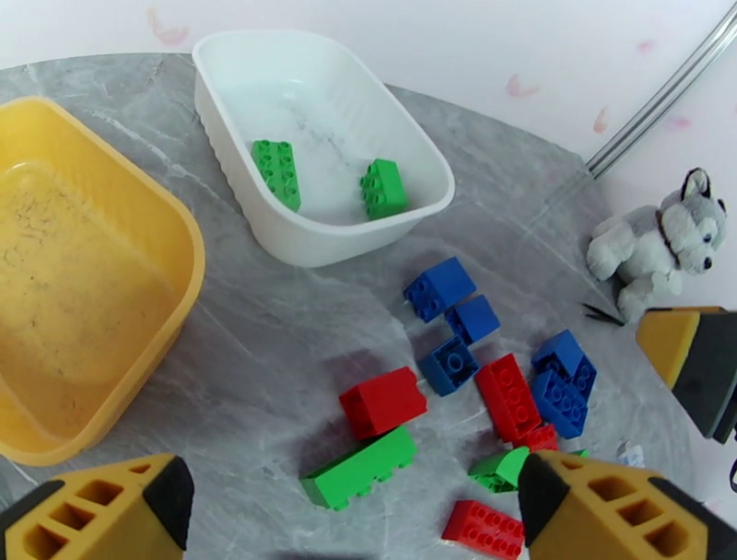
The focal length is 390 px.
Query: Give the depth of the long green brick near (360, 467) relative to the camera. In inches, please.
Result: 7.7in.
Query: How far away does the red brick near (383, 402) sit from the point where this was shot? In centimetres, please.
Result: 21.9cm.
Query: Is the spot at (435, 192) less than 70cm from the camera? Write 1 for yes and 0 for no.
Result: 1
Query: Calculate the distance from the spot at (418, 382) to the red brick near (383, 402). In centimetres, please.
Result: 5.9cm.
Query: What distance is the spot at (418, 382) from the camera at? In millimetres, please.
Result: 270mm.
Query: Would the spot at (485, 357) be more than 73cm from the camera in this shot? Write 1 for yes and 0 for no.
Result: 0
